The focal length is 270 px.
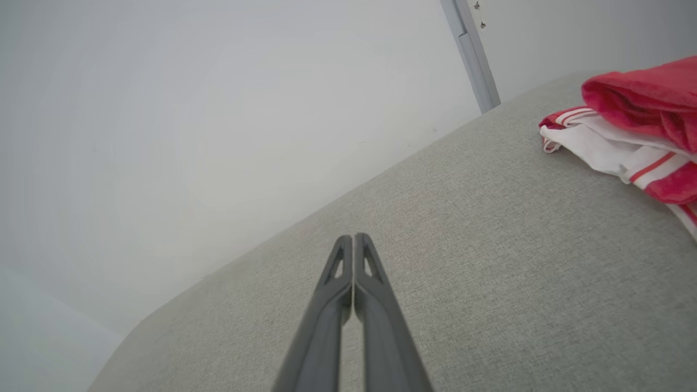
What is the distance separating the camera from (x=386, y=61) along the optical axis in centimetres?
54.3

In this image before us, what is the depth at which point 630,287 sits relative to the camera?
14.6cm

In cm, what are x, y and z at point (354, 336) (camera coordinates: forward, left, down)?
(21.9, -0.6, 11.7)

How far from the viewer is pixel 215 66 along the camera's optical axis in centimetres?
52.2

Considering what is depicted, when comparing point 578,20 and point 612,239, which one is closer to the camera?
point 612,239

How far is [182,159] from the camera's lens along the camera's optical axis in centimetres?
58.9

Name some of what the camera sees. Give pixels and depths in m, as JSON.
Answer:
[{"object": "garment", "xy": [626, 125], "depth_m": 0.203}]

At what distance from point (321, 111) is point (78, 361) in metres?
1.014

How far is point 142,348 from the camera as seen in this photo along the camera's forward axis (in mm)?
453

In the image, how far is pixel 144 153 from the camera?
57.8cm

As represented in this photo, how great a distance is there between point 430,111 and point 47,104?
786 mm

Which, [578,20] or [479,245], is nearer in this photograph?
[479,245]

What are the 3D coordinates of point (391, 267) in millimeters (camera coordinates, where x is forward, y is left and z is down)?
(258, -43, 70)

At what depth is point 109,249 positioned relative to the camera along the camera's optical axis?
0.657 m

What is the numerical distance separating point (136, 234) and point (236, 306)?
46.7cm

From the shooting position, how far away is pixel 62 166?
0.569 metres

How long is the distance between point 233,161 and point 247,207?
11.5 cm

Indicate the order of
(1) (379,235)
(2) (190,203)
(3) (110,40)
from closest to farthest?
(1) (379,235), (3) (110,40), (2) (190,203)
